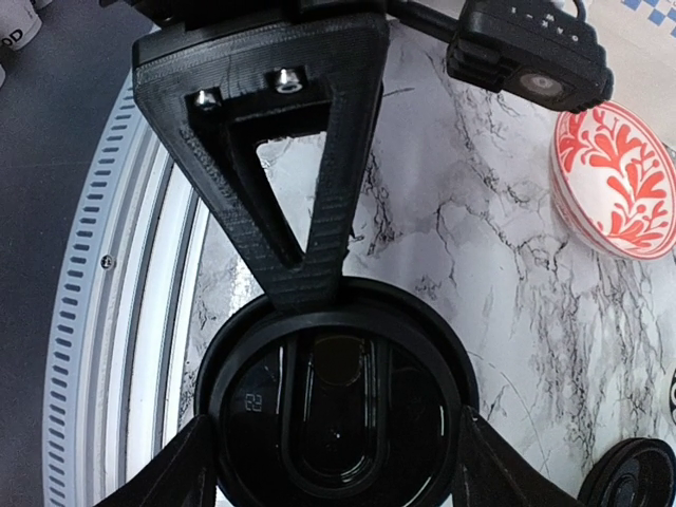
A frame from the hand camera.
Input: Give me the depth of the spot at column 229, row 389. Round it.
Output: 0.09 meters
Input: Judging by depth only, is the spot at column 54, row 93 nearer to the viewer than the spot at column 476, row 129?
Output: No
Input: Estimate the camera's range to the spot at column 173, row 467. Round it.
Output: 0.07 meters
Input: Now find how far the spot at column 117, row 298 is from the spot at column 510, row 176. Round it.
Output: 0.29 meters
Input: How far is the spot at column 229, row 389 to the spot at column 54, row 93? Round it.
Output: 0.39 meters
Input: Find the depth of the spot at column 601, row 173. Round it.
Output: 0.22 meters
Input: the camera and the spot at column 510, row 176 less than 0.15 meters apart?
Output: No
